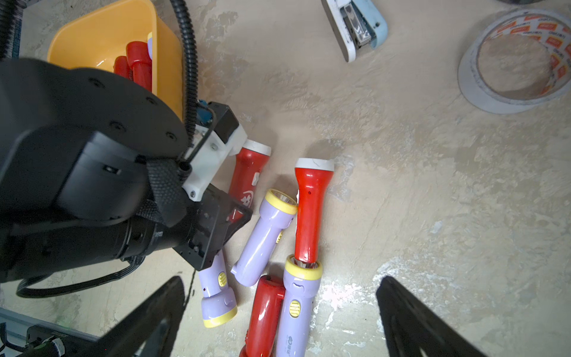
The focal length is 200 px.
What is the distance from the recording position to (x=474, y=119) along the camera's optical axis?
22.7cm

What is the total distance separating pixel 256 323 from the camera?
0.257 m

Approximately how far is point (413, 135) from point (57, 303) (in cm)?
71.1

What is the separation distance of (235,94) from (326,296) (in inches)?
12.01

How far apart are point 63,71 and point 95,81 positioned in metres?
0.013

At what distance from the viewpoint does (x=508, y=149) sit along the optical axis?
21.7 centimetres

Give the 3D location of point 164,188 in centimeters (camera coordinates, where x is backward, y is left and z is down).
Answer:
(-12.0, 7.0, 0.7)

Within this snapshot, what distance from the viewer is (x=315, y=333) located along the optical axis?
26.5 cm

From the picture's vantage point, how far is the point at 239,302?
11.83 inches

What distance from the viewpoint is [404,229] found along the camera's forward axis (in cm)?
24.1

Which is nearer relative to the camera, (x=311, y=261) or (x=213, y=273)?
(x=311, y=261)

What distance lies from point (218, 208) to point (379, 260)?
0.201m

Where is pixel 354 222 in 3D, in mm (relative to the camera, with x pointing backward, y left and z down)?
(-258, -93, 55)

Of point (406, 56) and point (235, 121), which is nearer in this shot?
point (235, 121)

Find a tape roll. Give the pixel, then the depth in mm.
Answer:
(518, 62), 219 mm

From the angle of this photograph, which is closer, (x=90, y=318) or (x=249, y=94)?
(x=249, y=94)

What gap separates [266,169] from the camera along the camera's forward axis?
0.298 m

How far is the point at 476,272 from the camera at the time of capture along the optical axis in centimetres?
21.9
